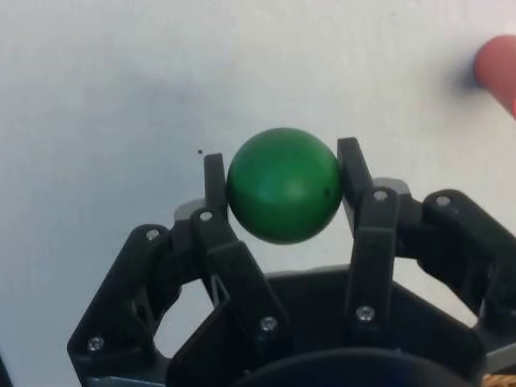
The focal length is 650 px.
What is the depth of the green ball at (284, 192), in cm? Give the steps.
Physical span ≈ 3.6 cm
Edges: (284, 128), (284, 243)
Apparent span = 243 - 128 = 115 px
Depth = focal length * physical span / apparent span = 650 * 3.6 / 115 = 20.3 cm
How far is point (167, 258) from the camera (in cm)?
18.3
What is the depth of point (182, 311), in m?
0.444
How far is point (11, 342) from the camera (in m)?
0.471
